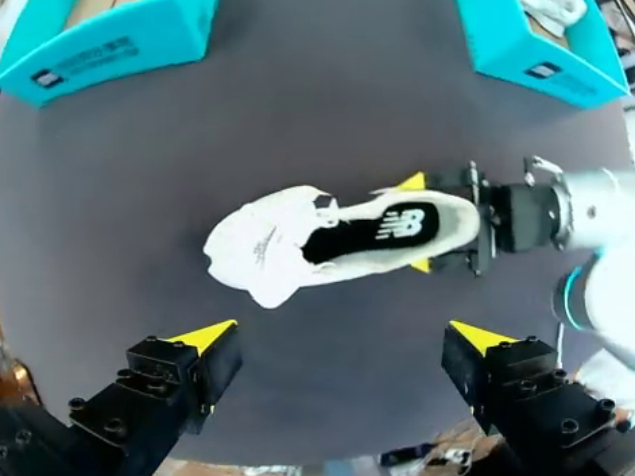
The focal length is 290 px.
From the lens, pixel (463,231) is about 10.3 inches away.
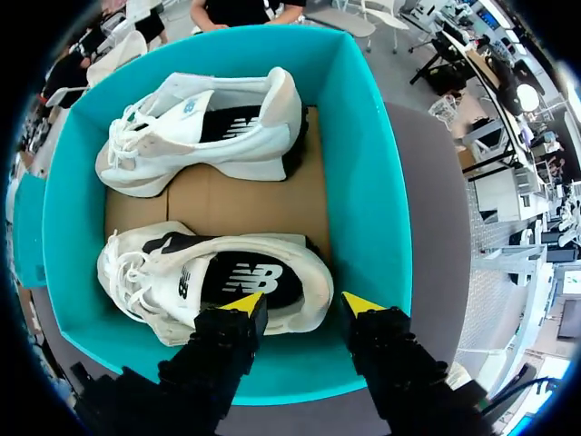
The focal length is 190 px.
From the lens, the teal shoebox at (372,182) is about 5.0 inches away.
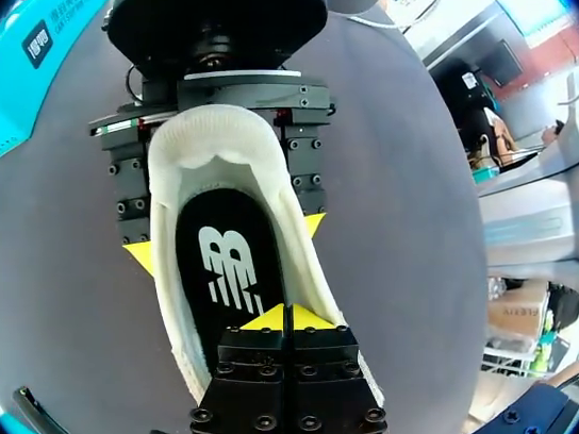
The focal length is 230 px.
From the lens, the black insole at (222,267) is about 5.0 inches away.
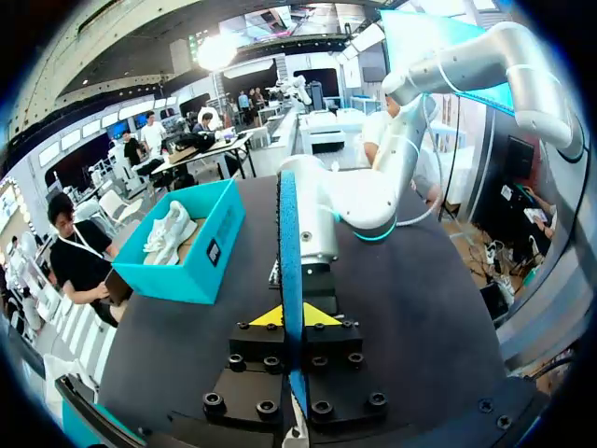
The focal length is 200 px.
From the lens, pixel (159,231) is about 19.3 inches away.
